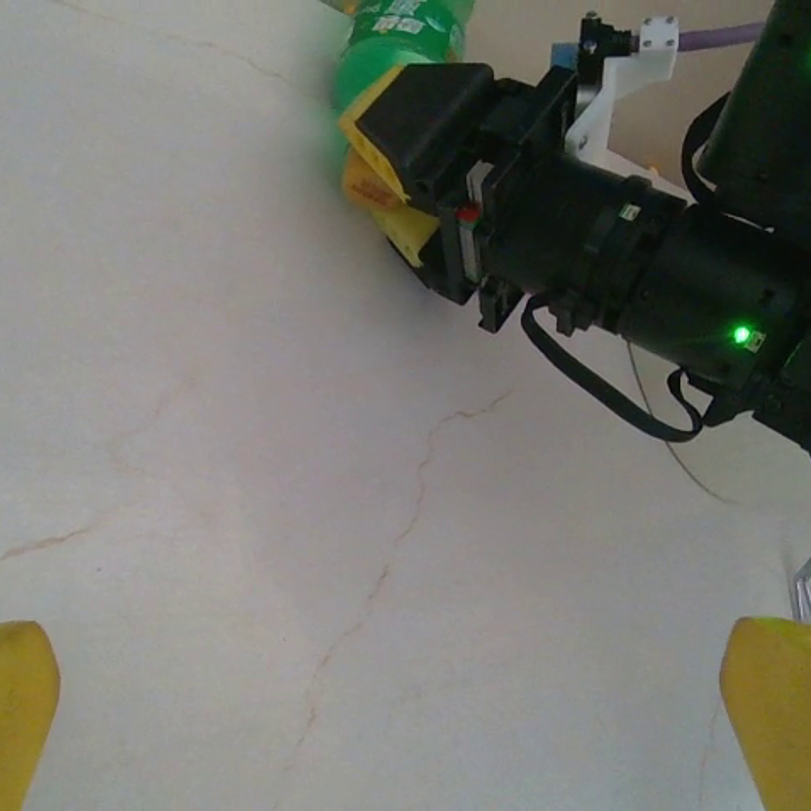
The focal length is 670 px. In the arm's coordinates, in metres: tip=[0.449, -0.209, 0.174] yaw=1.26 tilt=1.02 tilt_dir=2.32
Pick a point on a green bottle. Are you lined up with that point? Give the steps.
Green bottle: at (396, 33)
Where the gripper would land if it went straight down: (79, 668)
Offset right in the picture ~ 0.082 m
Offset up in the picture ~ 0.277 m
Picture right, in the arm's axes = (cos(yaw), sin(yaw)) = (cos(1.26), sin(1.26)) = (0.306, 0.952)
Picture up, in the arm's axes = (-sin(yaw), cos(yaw)) = (-0.952, 0.306)
Move = offset right * picture right + offset up * picture up = 0.082 * (0.306, 0.952) + 0.277 * (-0.952, 0.306) = (-0.239, 0.163) m
New position = tip + move = (0.449, -0.209) + (-0.239, 0.163) = (0.210, -0.046) m
Length of the move = sqrt((-0.239)**2 + 0.163**2) = 0.289 m
Lined up (within 0.02 m)? 0.289 >= 0.02, so no
